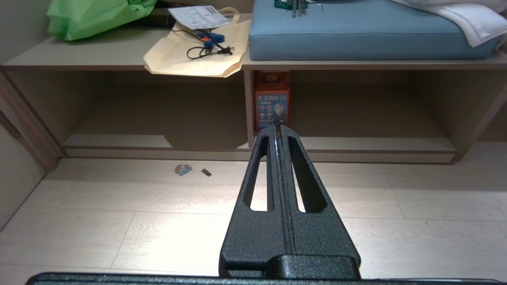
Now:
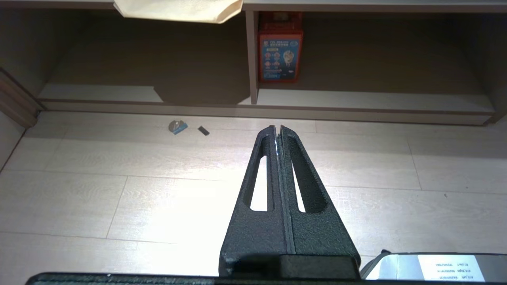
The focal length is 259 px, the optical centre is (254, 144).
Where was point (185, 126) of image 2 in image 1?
[190, 168]
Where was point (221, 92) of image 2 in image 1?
[222, 138]
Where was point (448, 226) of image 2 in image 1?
[433, 250]
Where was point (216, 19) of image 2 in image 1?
[222, 75]
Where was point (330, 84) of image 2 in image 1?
[316, 131]
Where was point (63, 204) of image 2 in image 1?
[72, 238]
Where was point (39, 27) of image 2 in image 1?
[74, 89]
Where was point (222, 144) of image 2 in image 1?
[222, 183]
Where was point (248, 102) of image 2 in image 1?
[246, 146]
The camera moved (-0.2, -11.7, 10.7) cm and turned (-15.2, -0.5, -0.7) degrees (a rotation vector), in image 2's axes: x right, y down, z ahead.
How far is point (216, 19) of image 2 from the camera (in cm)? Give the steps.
In image 1: (222, 75)
Lens distortion: small
Without the rotation = (222, 75) rotated by (15.2, 0.5, 0.7) degrees = (222, -7)
Parallax in y = -7 - 19 = -26 px
Pixels from centre = -7 - 144 = -151 px
Depth = (focal length · move down - pixels from centre · move ahead) / parallax = (259 · (-11.7) - (-151) · 10.7) / (-26) = (-3030.3 - (-1615.7)) / (-26) = -1414.6 / (-26) = 54.4 cm
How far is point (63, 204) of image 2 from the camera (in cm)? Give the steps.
In image 1: (72, 238)
Lens distortion: small
Without the rotation = (72, 238) rotated by (15.2, 0.5, 0.7) degrees = (85, 163)
Parallax in y = 163 - 204 = -41 px
Pixels from centre = 163 - 144 = 19 px
Depth = (focal length · move down - pixels from centre · move ahead) / parallax = (259 · (-11.7) - 19 · 10.7) / (-41) = (-3030.3 - 203.3) / (-41) = -3233.6 / (-41) = 78.9 cm
